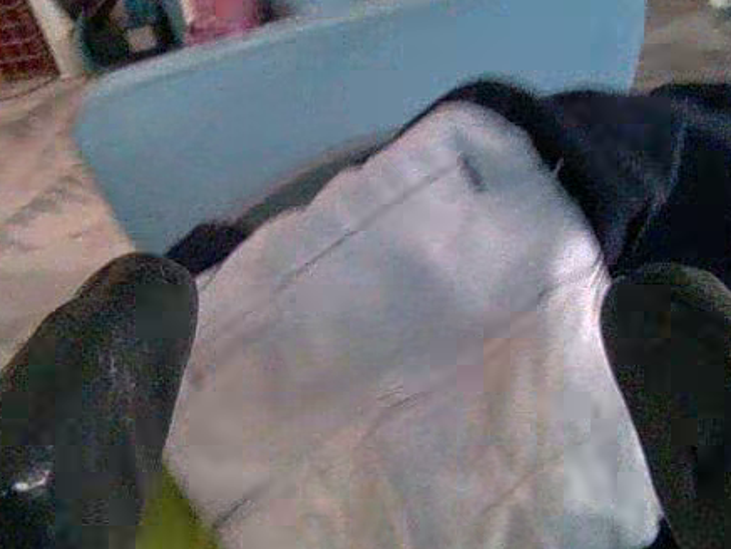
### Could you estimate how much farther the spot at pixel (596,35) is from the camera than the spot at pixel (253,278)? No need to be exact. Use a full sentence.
Subtracting the depth of the spot at pixel (253,278) from that of the spot at pixel (596,35) gives 235 millimetres.

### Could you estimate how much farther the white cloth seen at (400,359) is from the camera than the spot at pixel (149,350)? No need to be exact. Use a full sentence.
Subtracting the depth of the spot at pixel (149,350) from that of the white cloth seen at (400,359) gives 98 millimetres.

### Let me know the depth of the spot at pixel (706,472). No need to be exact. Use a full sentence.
The camera depth at the spot at pixel (706,472) is 78 millimetres.

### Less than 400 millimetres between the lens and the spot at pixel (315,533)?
Yes

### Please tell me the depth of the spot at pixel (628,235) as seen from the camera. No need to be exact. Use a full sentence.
Along the camera's viewing axis, the spot at pixel (628,235) is 192 millimetres out.

